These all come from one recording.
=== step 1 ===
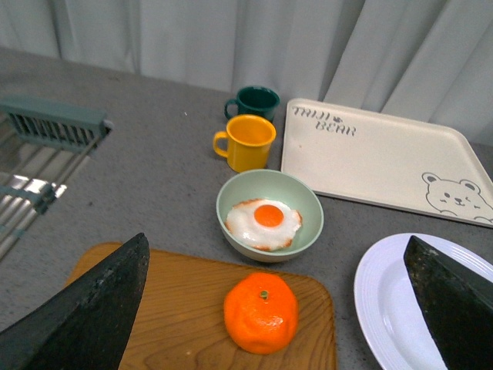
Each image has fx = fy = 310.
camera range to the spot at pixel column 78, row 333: 6.5 cm
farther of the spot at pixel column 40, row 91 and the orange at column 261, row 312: the spot at pixel column 40, row 91
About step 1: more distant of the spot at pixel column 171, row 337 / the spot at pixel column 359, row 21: the spot at pixel column 359, row 21
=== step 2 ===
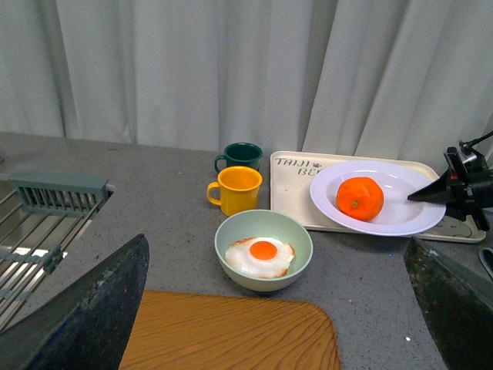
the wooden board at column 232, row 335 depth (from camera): 35.1 cm
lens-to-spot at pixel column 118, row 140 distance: 76.8 cm
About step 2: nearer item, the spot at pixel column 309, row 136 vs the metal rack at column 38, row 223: the metal rack at column 38, row 223
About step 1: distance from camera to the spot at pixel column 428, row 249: 9.0 cm
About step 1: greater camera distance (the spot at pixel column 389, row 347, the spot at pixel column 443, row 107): the spot at pixel column 443, row 107
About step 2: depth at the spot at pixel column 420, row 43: 57.5 cm
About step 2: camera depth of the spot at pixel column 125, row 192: 60.1 cm
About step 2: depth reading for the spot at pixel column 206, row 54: 63.0 cm
